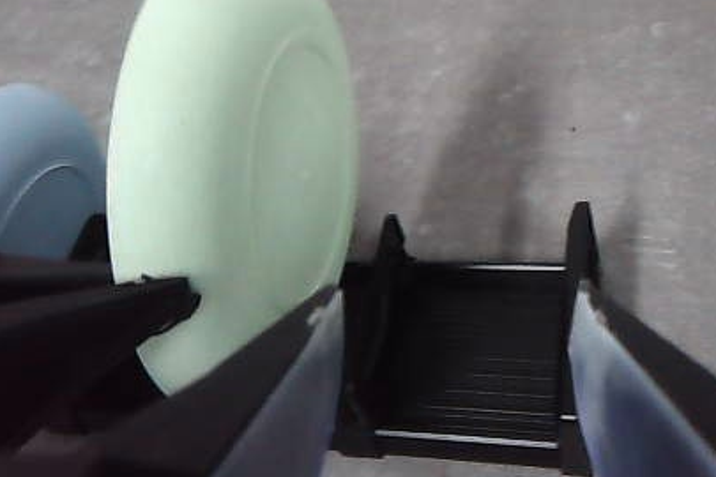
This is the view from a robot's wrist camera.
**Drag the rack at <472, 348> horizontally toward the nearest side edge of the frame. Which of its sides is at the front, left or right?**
right

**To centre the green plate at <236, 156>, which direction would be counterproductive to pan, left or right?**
right

